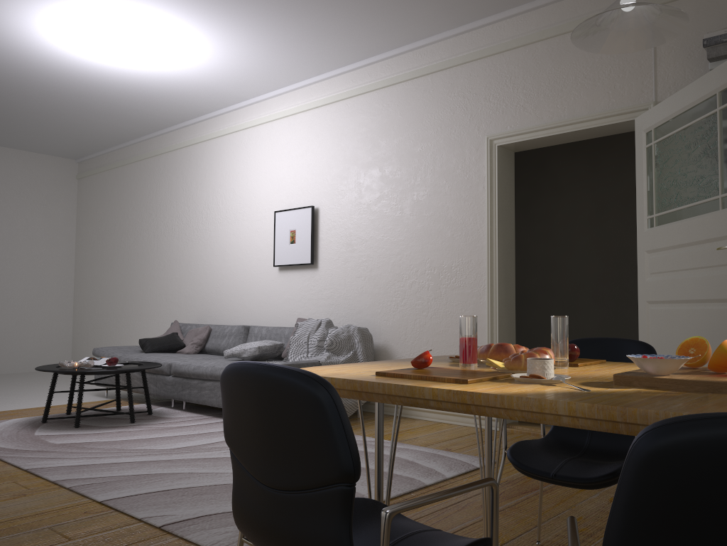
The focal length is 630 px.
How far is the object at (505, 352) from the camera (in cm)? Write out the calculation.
Opposite edges: (477, 349), (527, 349)
Real span ≈ 14.3 cm
Span in the image = 527 − 477 = 50 px
Distance = focal length × real span / span in the image = 630 × 14.3 / 50 = 180.2 cm
